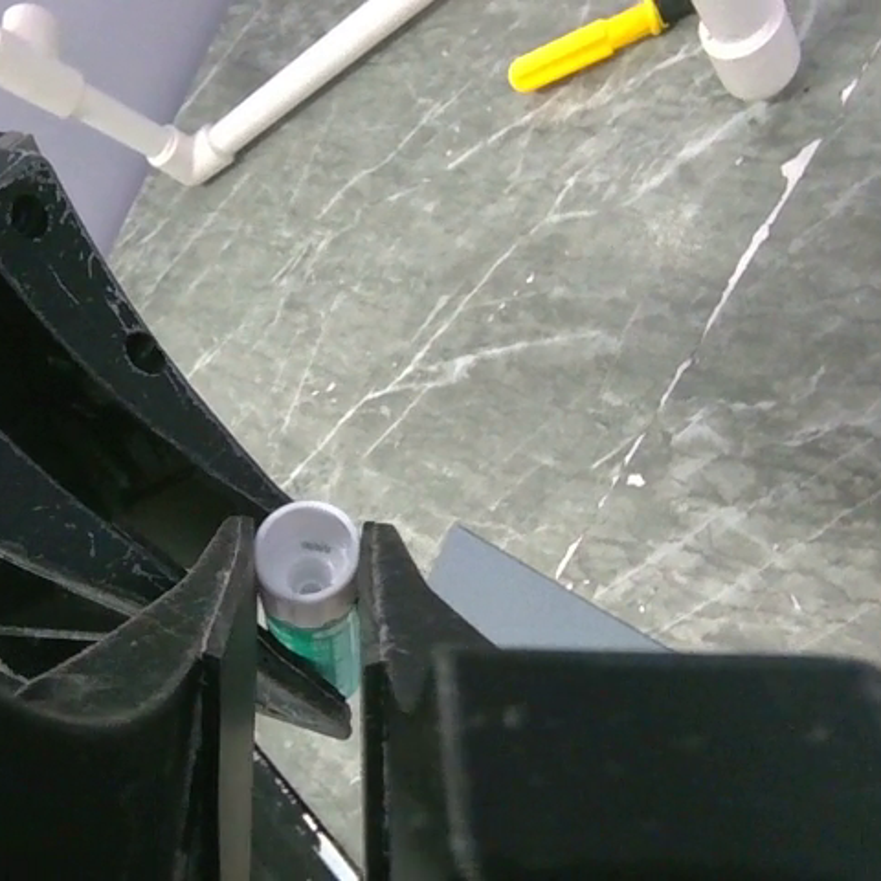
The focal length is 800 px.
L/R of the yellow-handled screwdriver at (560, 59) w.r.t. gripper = Right.
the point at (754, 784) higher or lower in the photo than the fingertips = Lower.
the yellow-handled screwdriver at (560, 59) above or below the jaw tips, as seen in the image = Above.
